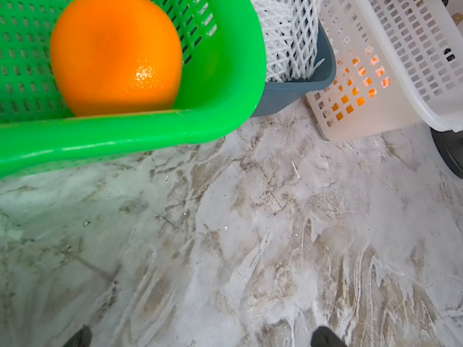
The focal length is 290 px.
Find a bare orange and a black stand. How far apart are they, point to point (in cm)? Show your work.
Bare orange: pixel (115, 38), depth ≈ 14.2 cm
Black stand: pixel (452, 142), depth ≈ 49.1 cm
Offset across the image ≈ 47.1 cm
Depth offset = 49.1 − 14.2 = 34.9 cm
Total distance = √(offset across the image² + depth offset²) = √(47.1² + 34.9²) = 58.6 cm
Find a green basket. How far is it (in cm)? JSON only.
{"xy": [6, 130], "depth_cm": 8.0}
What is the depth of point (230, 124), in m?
0.127
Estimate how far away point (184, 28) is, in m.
0.174
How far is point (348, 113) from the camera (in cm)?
28.0
